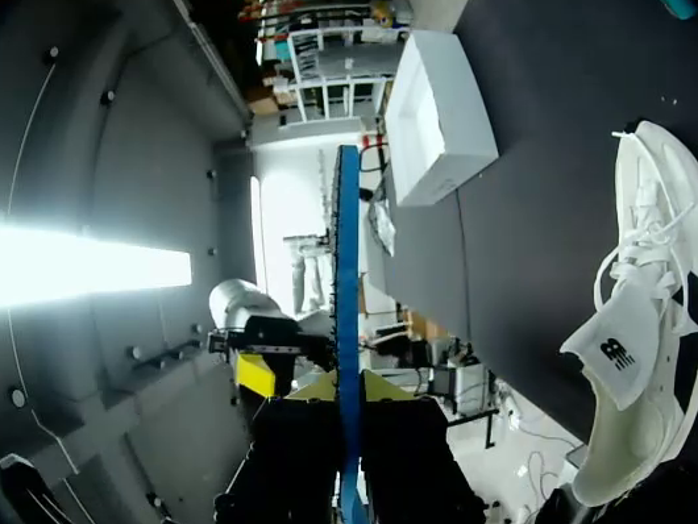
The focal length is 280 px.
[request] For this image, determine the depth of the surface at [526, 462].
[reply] 3.8 feet
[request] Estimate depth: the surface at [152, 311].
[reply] 8.5 feet
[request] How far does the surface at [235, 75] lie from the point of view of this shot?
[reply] 12.3 feet
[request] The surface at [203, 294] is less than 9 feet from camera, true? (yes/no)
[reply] No
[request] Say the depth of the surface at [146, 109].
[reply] 7.8 feet
